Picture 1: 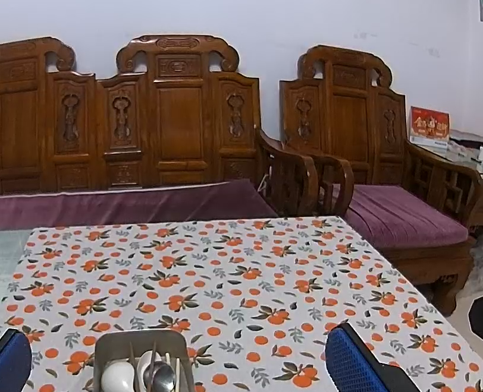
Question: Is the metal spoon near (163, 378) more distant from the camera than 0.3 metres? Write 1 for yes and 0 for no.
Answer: 1

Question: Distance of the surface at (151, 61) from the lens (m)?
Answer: Around 1.45 metres.

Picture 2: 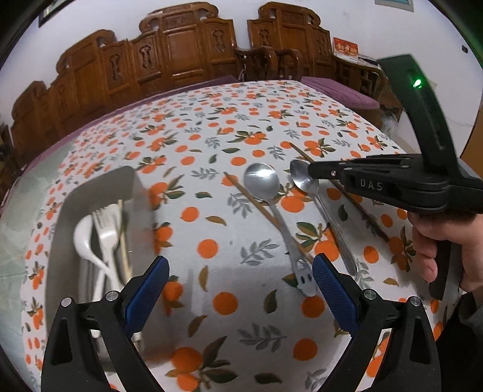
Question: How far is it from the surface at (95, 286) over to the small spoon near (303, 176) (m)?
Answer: 0.27 metres

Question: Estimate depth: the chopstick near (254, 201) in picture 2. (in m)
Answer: I'd estimate 0.21 metres.

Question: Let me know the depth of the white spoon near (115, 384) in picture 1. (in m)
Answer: The depth is 0.39 metres.

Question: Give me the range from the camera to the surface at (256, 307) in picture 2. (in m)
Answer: About 0.14 metres.

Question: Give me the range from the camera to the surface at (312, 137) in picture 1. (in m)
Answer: It's roughly 1.66 metres from the lens.

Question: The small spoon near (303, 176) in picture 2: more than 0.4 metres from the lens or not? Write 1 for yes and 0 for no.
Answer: 0

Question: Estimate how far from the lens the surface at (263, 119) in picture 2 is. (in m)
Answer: The camera is 0.34 metres from the surface at (263, 119) in picture 2.

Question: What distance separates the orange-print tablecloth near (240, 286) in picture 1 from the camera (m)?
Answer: Its depth is about 0.68 metres.

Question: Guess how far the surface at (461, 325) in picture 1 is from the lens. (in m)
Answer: The depth is 1.35 metres.

